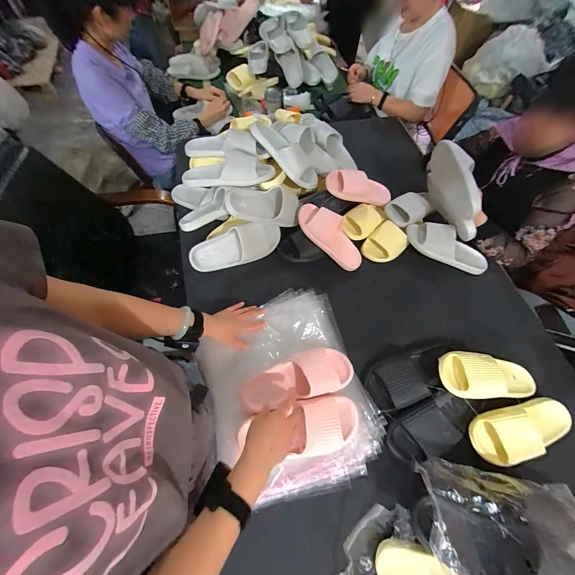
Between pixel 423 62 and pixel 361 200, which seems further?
pixel 423 62

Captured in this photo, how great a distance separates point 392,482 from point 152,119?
55.38 inches

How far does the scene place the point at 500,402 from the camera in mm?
620

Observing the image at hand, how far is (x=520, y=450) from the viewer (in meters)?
0.547

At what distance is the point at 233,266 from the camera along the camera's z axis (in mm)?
759

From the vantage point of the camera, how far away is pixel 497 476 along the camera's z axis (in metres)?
0.491

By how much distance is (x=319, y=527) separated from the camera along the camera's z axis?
0.504 metres

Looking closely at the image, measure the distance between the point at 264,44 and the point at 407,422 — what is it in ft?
5.633

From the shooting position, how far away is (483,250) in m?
0.810

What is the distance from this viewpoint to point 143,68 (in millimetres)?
1196

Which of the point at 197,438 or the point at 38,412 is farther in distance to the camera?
the point at 197,438

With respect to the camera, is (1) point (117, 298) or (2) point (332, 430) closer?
(1) point (117, 298)

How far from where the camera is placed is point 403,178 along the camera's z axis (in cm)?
103.5

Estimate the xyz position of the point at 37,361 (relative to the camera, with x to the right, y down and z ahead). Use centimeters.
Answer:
(-19.8, 5.8, 20.1)

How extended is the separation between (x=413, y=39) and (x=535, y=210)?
0.902 meters

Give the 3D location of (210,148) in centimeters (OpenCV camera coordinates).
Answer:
(-24.7, -44.5, 81.2)

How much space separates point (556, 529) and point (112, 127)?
1715mm

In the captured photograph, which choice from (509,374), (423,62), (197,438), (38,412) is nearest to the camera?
(38,412)

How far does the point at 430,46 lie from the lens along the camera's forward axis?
1075 millimetres

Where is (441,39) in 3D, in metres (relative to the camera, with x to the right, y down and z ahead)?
(0.640, -1.029, 1.054)

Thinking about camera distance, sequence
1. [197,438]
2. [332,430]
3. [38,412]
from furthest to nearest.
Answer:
[332,430]
[197,438]
[38,412]

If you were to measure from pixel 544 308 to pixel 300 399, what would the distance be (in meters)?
1.207

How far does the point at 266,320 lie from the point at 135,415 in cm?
40.9
